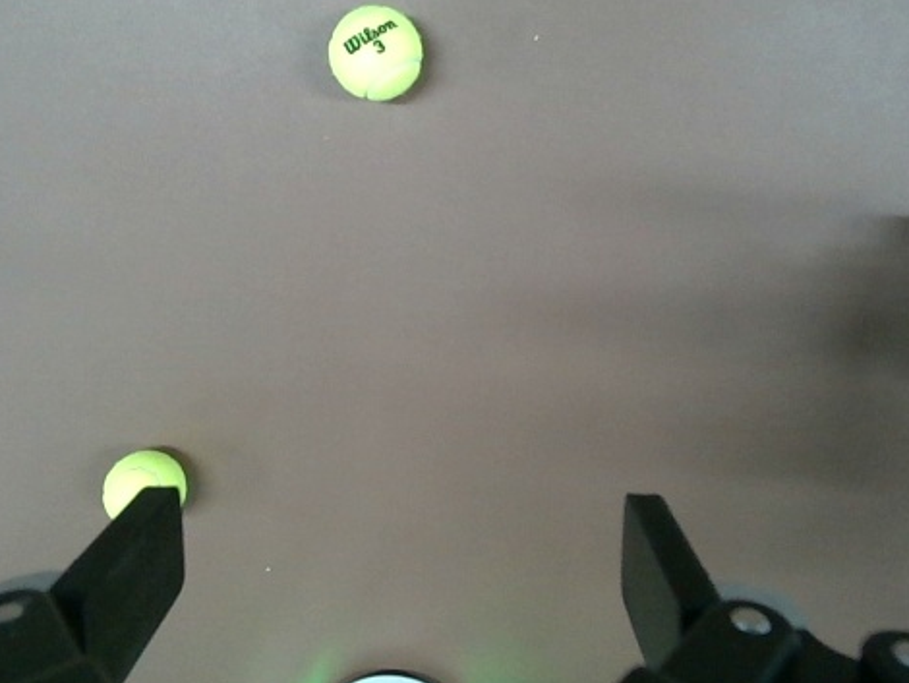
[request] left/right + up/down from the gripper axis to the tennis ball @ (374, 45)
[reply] 1.8 inches to the left, 7.0 inches up
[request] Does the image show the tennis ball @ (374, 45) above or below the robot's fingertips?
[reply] above
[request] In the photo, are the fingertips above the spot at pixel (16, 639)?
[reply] yes
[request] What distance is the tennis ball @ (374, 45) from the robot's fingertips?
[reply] around 16.9 inches
